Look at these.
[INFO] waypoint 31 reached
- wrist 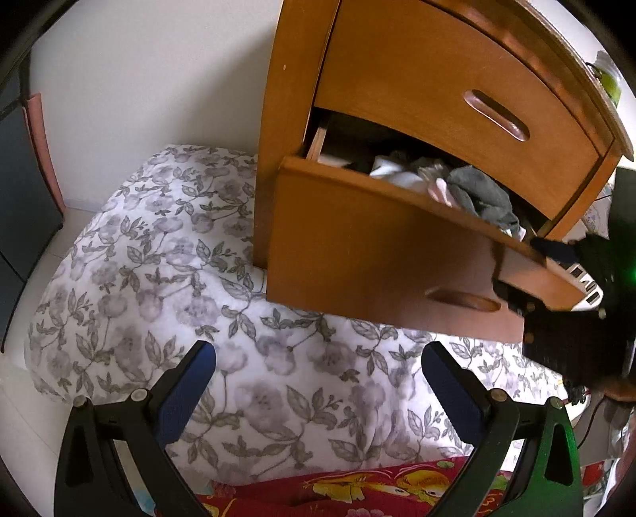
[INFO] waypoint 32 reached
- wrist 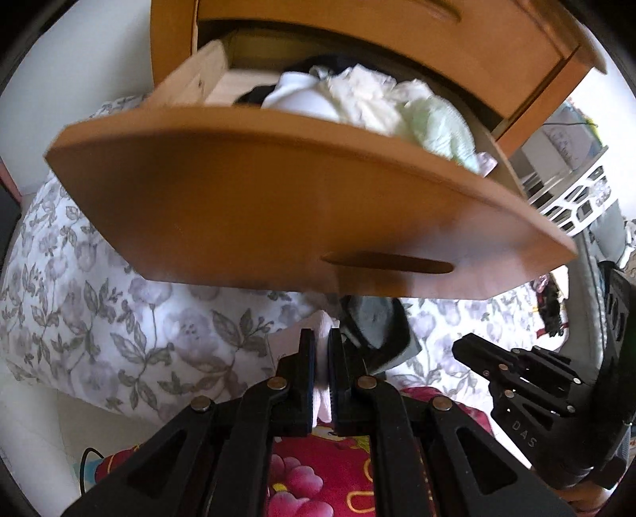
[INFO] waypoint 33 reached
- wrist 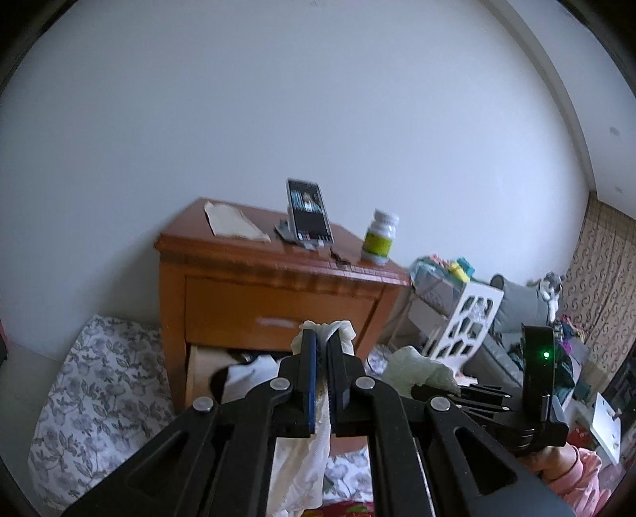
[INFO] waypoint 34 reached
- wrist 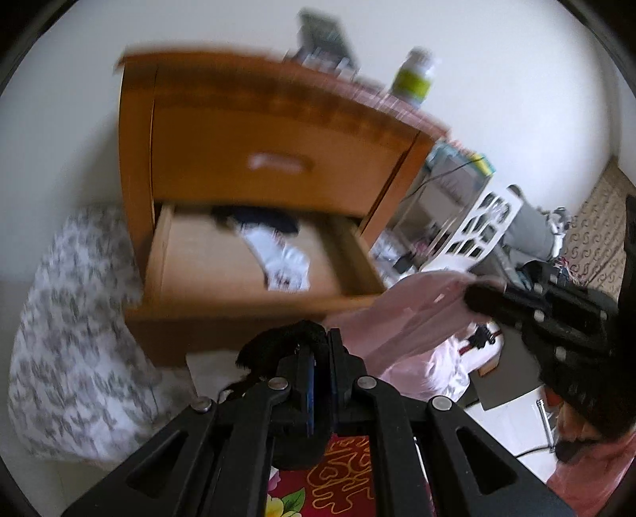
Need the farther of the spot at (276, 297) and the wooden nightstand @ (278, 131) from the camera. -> The spot at (276, 297).
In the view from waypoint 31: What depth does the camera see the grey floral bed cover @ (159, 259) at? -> ~14.4 in.
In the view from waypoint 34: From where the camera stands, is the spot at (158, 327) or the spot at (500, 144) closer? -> The spot at (158, 327).
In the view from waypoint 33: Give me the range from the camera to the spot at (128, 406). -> ~16.9 in.
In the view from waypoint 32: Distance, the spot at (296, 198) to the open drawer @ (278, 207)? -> ~0.4 in.
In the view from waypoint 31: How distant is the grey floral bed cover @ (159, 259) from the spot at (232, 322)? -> ~7.2 in.
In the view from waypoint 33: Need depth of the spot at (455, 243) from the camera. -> ~39.3 in.
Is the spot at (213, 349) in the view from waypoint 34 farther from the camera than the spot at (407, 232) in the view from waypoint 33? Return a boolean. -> False
